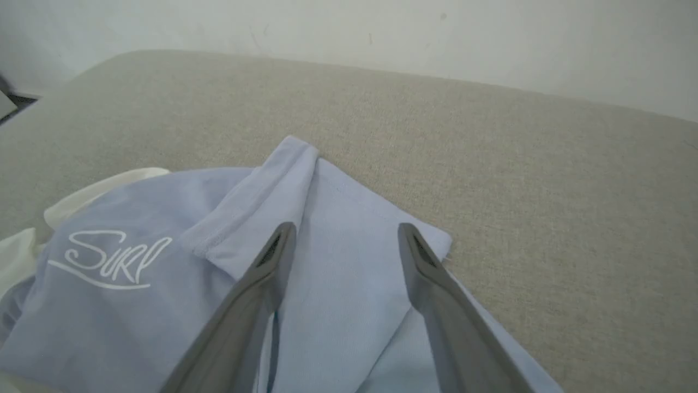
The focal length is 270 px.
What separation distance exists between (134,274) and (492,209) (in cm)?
27.0

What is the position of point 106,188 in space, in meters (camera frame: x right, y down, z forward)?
(-0.232, -0.007, 0.252)

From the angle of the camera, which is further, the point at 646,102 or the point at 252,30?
the point at 252,30

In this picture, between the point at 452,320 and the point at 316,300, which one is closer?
the point at 452,320

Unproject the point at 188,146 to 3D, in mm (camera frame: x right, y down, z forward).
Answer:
(-173, -53, 290)

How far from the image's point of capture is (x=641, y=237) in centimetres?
20.7

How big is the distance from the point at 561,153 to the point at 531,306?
182mm

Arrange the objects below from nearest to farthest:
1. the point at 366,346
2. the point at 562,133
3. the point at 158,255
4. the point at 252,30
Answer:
1. the point at 366,346
2. the point at 158,255
3. the point at 562,133
4. the point at 252,30

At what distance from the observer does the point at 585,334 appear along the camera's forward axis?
164mm

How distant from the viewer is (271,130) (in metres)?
0.302

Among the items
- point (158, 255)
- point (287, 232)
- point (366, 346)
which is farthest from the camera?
point (158, 255)

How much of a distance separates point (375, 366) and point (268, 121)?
268mm

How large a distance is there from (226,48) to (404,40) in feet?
1.424

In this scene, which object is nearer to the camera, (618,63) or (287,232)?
(287,232)

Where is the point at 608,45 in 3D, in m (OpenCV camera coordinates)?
(0.392, -0.226, 0.384)

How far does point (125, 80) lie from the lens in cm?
43.3

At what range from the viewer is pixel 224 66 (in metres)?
0.439

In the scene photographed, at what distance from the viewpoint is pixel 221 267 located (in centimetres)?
17.3

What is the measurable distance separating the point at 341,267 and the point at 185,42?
0.776 metres

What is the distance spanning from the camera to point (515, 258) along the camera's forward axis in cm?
19.8

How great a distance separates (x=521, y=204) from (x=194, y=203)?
0.888 ft

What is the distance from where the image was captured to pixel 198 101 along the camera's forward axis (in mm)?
356

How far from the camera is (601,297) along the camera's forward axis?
0.178 metres
